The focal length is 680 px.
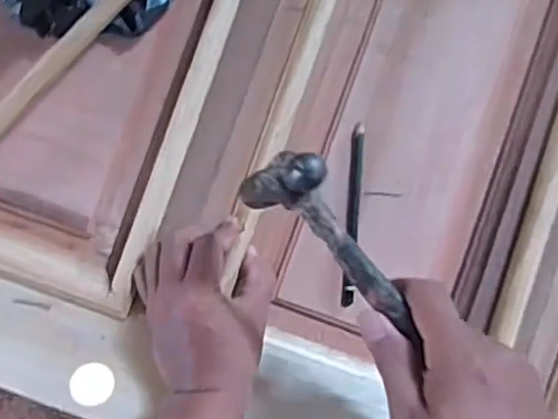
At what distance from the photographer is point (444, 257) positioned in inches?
23.33

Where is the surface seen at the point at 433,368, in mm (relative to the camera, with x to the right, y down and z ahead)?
(89, 94, 411)

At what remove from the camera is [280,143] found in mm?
572

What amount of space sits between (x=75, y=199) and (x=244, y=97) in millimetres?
171

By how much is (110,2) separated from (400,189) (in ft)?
0.946

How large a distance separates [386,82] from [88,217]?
0.925 ft

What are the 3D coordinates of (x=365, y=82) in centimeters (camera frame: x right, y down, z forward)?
(7.1, -10.8, 60.9)

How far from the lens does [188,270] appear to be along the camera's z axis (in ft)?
1.635

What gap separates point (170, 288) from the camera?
19.61 inches

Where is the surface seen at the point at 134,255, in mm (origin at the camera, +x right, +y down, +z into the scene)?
(-120, 38, 546)

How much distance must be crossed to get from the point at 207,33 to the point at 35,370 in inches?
12.62

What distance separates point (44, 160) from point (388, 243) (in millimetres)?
304

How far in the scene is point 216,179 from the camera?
0.576 meters

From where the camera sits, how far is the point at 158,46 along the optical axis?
1.944 ft

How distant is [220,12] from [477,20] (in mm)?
221

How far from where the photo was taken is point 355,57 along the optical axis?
2.011 ft

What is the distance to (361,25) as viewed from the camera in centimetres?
61.9

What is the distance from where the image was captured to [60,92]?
0.580 metres
